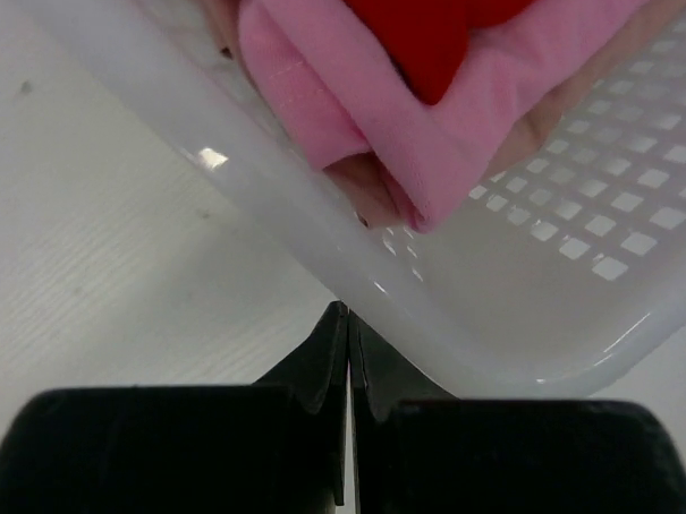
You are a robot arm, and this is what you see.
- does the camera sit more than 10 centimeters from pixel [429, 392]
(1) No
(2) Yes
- 1
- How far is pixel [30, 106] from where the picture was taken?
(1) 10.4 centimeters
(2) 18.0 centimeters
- 2
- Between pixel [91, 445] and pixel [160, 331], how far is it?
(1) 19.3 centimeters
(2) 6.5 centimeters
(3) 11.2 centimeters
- 1
